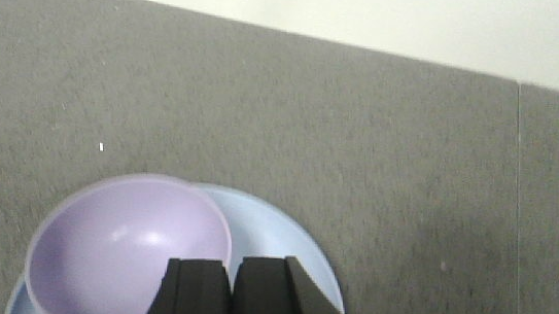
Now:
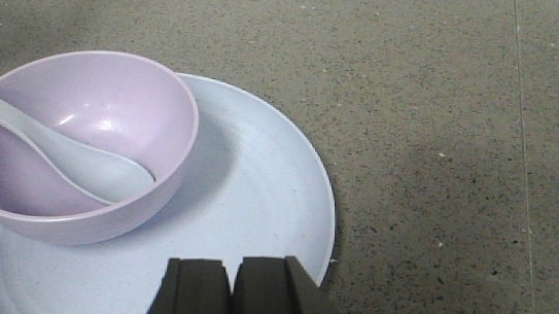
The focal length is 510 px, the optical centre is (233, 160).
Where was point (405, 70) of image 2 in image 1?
[413, 179]
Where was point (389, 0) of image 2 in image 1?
[402, 106]
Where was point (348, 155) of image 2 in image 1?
[359, 265]
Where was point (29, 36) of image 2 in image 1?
[84, 138]
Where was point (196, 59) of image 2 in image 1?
[227, 163]
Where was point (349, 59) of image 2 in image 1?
[363, 166]
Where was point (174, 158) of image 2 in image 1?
hidden
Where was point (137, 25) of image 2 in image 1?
[176, 128]
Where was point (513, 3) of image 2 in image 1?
[516, 112]
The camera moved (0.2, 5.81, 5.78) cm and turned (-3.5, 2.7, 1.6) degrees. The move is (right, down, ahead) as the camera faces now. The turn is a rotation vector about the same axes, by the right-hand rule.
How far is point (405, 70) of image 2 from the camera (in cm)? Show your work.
In image 1: (413, 179)
Lens distortion: small
Corrected for the turn = (413, 179) rotated by (3.5, -2.7, -1.6) degrees = (386, 143)
Disparity in y = 143 - 70 = 73 px
Pixels from centre = 143 - 160 = -17 px
Depth = (focal length * move down - pixels from centre * move ahead) / disparity = (510 * 5.81 - (-17) * 5.78) / 73 = (2963.1 - (-98.26)) / 73 = 3061.36 / 73 = 41.9 cm
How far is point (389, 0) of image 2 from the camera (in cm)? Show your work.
In image 1: (402, 106)
Lens distortion: small
Corrected for the turn = (402, 106) rotated by (3.5, -2.7, -1.6) degrees = (375, 71)
Disparity in y = 71 - 0 = 71 px
Pixels from centre = 71 - 160 = -89 px
Depth = (focal length * move down - pixels from centre * move ahead) / disparity = (510 * 5.81 - (-89) * 5.78) / 71 = (2963.1 - (-514.42)) / 71 = 3477.52 / 71 = 49.0 cm
